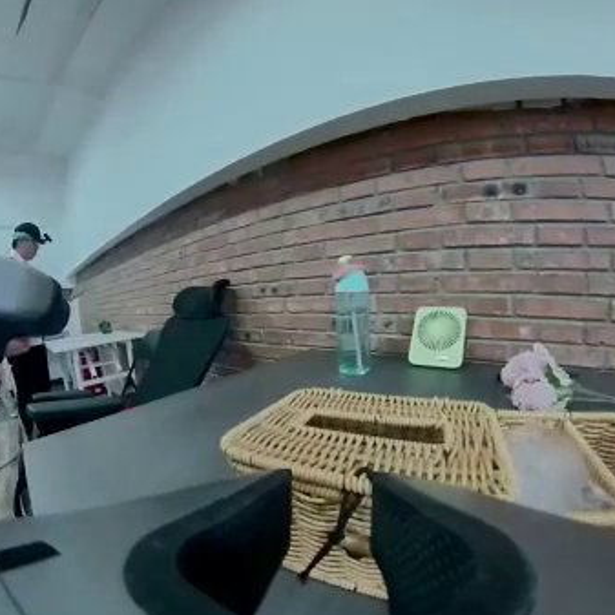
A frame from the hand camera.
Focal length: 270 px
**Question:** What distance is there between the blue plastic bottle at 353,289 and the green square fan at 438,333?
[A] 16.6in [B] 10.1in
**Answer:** B

